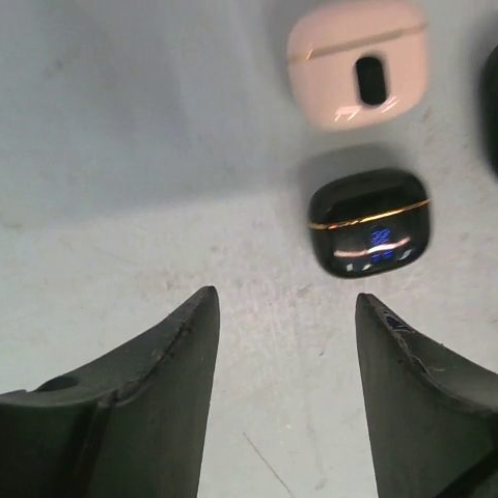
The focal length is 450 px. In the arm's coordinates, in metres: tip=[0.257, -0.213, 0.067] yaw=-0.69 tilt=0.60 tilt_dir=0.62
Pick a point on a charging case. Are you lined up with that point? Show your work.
Charging case: pixel (357, 42)
Going straight down, the gripper lands at: (264, 250)
Gap right in the image: about 0.032 m
Gap up in the image: about 0.084 m
Image right, in the arm's axes = (cos(yaw), sin(yaw)) = (cos(-0.69), sin(-0.69)) = (0.771, -0.637)
Image up, in the arm's axes = (-sin(yaw), cos(yaw)) = (0.637, 0.771)
Move = gap right * image right + gap up * image up = 0.032 * (0.771, -0.637) + 0.084 * (0.637, 0.771) = (0.078, 0.044) m
Goal = tip + move = (0.257, -0.213) + (0.078, 0.044) = (0.335, -0.169) m
Distance to move = sqrt(0.078^2 + 0.044^2) = 0.090 m
Lined up (within 0.02 m)? 0.090 >= 0.02, so no
